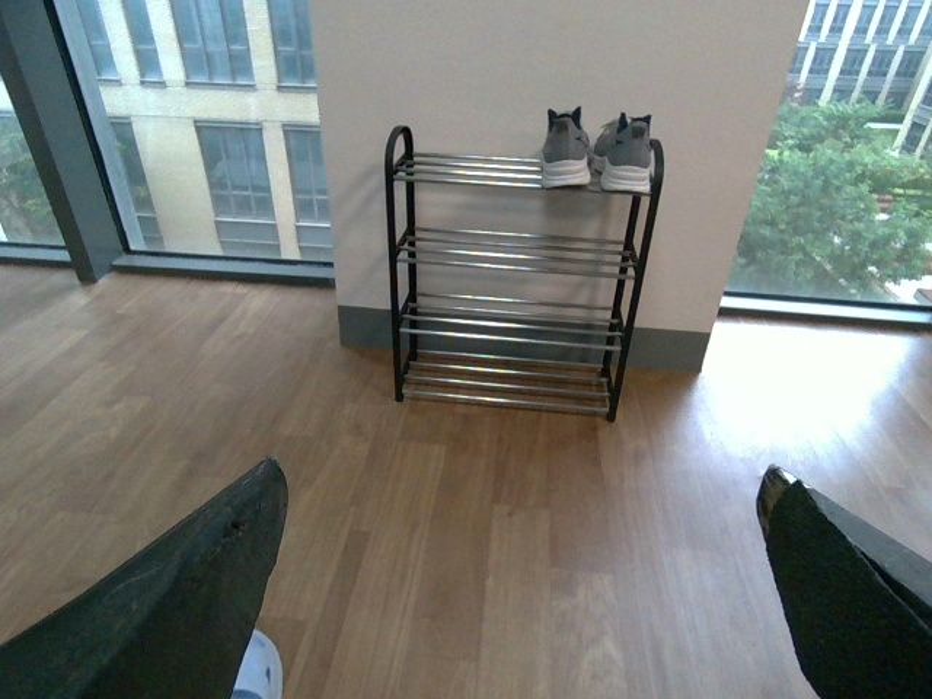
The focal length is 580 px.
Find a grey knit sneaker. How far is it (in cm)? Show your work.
Location: (564, 160)
Opposite edges: (565, 112), (565, 185)
Apparent size = 185 − 112 = 73 px
True size ≈ 11.8 cm
Distance from the camera = focal length × true size ÷ apparent size = 580 × 11.8 ÷ 73 = 93.8 cm
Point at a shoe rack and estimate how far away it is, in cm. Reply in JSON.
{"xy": [500, 367], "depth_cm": 133.7}
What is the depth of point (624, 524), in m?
0.922
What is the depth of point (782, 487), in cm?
9.2
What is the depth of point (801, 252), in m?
1.581
